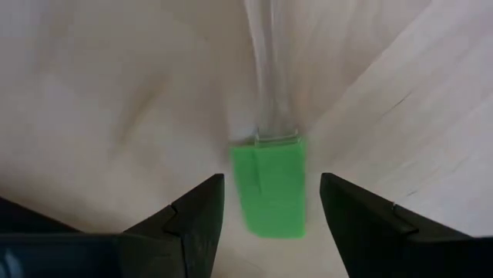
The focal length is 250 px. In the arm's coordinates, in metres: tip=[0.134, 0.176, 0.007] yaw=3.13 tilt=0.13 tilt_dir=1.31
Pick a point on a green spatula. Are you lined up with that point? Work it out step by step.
Green spatula: pixel (269, 159)
Where the gripper would land: (269, 157)
Error right in the picture ~ 0.000 m
Error up in the picture ~ -0.001 m
Picture right, in the arm's axes = (cos(yaw), sin(yaw)) = (cos(3.13), sin(3.13)) = (-1.000, 0.012)
Picture up, in the arm's axes = (-sin(yaw), cos(yaw)) = (-0.012, -1.000)
Move = error right * picture right + error up * picture up = 0.000 * (-1.000, 0.012) + (-0.001) * (-0.012, -1.000) = (0.000, 0.001) m
Goal = tip + move = (0.134, 0.176) + (0.000, 0.001) = (0.134, 0.177) m
Distance to move = sqrt(0.000**2 + 0.001**2) = 0.001 m
Lined up (within 0.02 m)? 0.001 < 0.02, so yes
